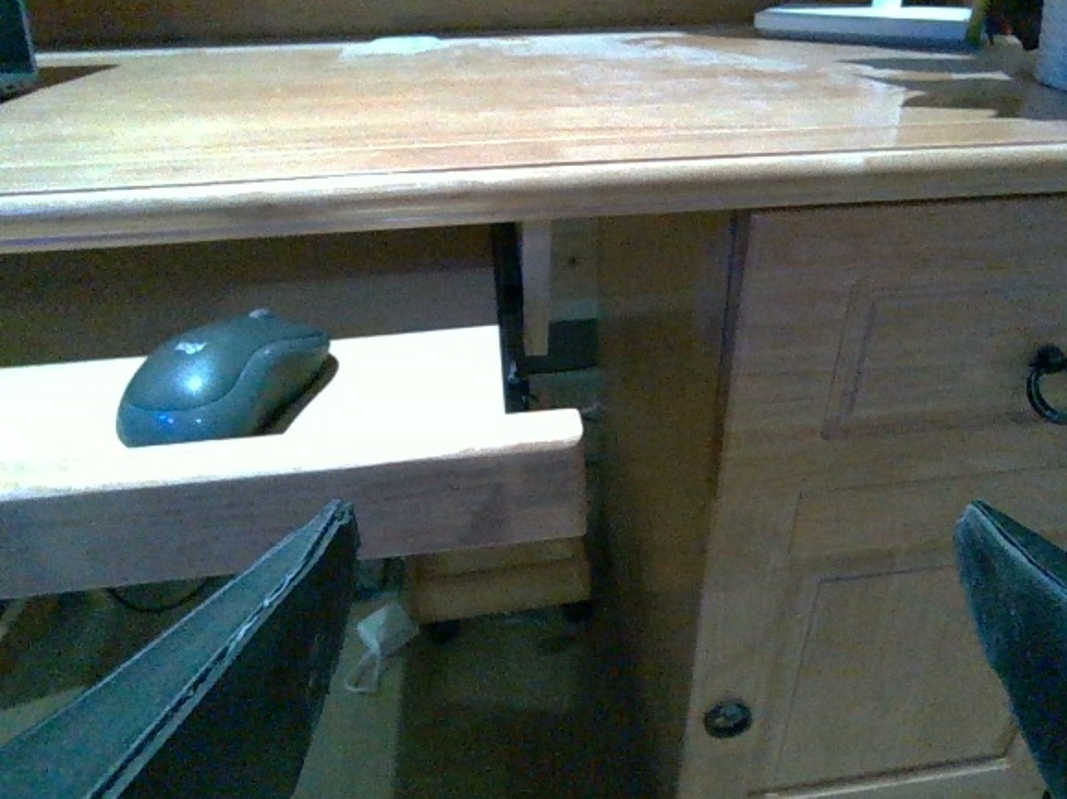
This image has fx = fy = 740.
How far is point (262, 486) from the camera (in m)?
0.22
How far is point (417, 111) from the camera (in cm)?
45.1
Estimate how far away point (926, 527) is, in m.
0.52
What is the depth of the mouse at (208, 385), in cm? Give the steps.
Physical size ≈ 8.2 cm
Endpoints: (119, 412), (329, 350)
Apparent size = sqrt((329 - 119)^2 + (412 - 350)^2) = 219 px
Depth = focal length * physical size / apparent size = 740 * 8.2 / 219 = 27.7 cm
